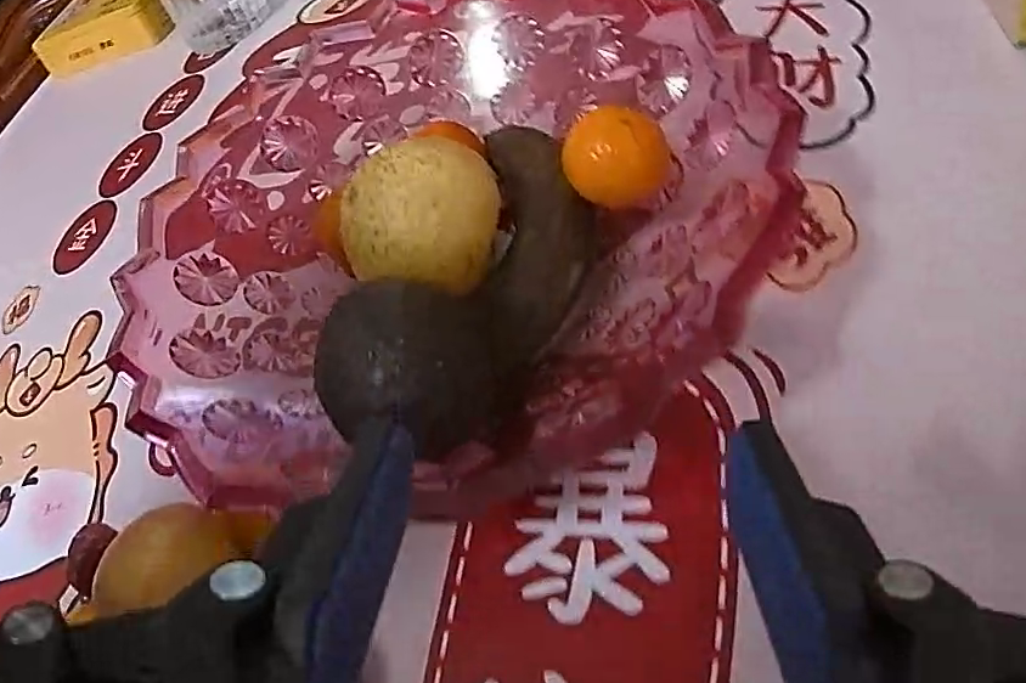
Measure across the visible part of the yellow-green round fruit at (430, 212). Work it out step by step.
Real span: about 5.6 cm
Edges: (342, 201), (497, 222)
Apparent span = sqrt((497 - 342)^2 + (222 - 201)^2) = 156 px
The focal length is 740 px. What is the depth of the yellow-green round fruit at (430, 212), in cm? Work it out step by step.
Depth = focal length * real span / apparent span = 740 * 5.6 / 156 = 26.6 cm
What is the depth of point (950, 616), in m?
0.068
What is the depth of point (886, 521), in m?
0.210
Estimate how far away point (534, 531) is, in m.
0.238
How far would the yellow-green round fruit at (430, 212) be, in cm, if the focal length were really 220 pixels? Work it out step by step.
Depth = focal length * real span / apparent span = 220 * 5.6 / 156 = 7.9 cm
